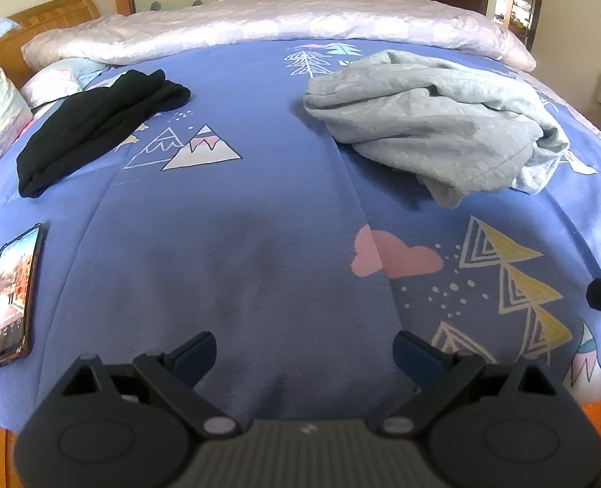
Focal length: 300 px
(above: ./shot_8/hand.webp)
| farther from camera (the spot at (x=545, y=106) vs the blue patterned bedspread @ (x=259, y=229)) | The spot at (x=545, y=106). |
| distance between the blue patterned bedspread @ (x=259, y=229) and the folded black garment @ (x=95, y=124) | 330 mm. |
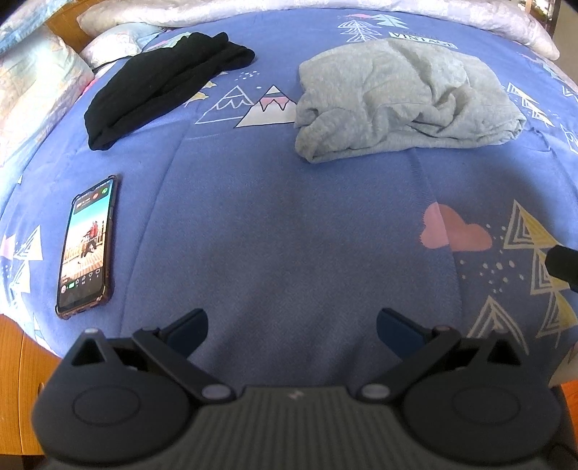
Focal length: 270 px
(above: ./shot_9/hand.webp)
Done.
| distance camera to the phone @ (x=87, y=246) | 205 mm. |
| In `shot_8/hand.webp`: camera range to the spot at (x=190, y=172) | 282 mm. |
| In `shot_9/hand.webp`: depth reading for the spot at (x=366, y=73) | 231 mm. |
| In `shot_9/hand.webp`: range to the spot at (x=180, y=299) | 180 mm. |
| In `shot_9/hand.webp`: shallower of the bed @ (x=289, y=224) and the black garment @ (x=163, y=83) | The bed. |
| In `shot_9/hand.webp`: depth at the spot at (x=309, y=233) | 196 mm. |
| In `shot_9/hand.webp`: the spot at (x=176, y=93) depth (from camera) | 321 mm. |
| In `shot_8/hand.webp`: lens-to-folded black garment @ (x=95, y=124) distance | 334 mm. |
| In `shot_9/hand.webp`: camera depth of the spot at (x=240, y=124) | 279 mm. |
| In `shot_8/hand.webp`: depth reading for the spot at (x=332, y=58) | 563 mm. |
